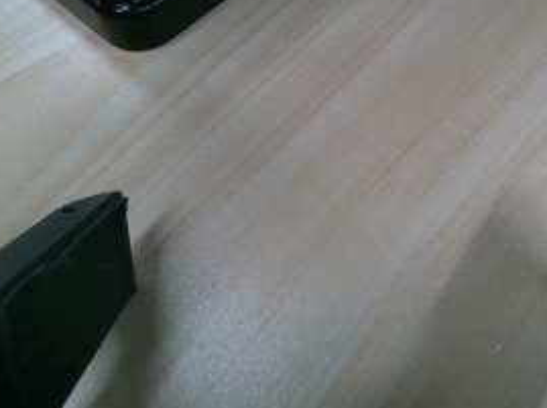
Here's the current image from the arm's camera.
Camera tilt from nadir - 23°
